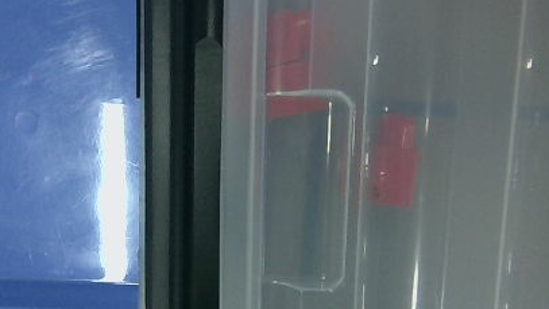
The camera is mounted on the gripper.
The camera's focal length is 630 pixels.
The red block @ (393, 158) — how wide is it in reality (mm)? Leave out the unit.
30
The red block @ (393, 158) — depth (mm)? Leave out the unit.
413
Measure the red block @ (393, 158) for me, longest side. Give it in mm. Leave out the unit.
61
